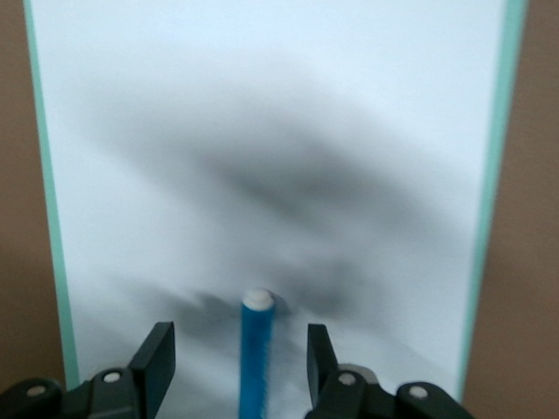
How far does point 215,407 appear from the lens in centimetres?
21.7

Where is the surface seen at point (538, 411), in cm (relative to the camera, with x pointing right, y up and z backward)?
(13.6, -10.6, -20.6)

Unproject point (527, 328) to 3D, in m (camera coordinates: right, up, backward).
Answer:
(0.125, -0.060, -0.196)

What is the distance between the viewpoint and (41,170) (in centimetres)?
19.5

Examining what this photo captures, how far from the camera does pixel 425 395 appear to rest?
106 millimetres

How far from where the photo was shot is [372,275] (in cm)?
19.4

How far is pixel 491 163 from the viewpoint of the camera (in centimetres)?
17.9

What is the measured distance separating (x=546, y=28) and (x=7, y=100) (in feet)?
0.830

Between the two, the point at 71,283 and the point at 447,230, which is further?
the point at 71,283

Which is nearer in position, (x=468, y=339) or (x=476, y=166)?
(x=476, y=166)

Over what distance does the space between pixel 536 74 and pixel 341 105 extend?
0.086 metres

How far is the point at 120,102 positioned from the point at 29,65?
4.9 centimetres

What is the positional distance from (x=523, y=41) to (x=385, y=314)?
0.460 feet

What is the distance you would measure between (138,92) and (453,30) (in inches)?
5.73

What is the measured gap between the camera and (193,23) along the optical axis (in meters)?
0.173

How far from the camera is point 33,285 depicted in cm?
21.0

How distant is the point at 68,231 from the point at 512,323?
0.234 meters

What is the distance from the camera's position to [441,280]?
0.192 meters

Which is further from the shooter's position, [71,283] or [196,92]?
[71,283]

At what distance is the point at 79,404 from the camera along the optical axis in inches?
4.27

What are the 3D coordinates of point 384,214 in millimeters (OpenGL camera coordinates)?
(50, -2, -187)
